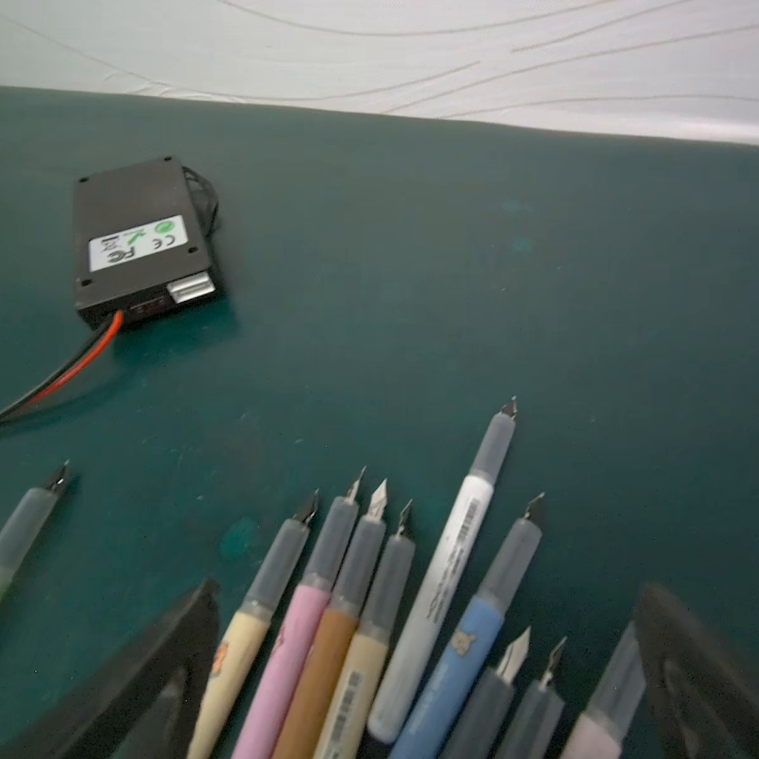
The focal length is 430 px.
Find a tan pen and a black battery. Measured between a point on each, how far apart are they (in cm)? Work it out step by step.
Tan pen: pixel (339, 620), depth ≈ 13.7 cm
Black battery: pixel (146, 207), depth ≈ 26.5 cm
Gap in the image plane ≈ 22.5 cm
Depth gap = 26.5 − 13.7 = 12.8 cm
Distance = √(gap in the image plane² + depth gap²) = √(22.5² + 12.8²) = 25.9 cm
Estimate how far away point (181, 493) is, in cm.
17.6
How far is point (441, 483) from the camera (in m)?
0.17
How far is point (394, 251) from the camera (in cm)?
27.5
